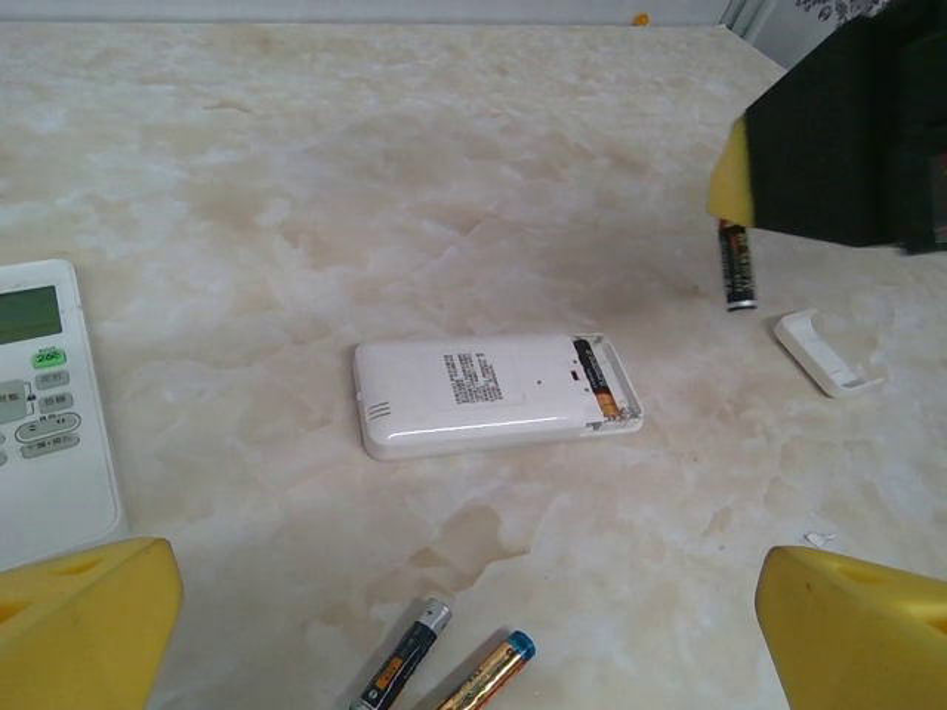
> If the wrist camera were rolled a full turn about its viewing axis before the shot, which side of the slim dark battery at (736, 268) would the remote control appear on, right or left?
left
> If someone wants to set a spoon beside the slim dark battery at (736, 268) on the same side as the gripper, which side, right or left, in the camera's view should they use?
left
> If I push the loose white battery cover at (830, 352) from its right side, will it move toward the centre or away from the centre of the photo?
toward the centre
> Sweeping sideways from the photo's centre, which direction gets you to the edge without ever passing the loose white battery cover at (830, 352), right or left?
left
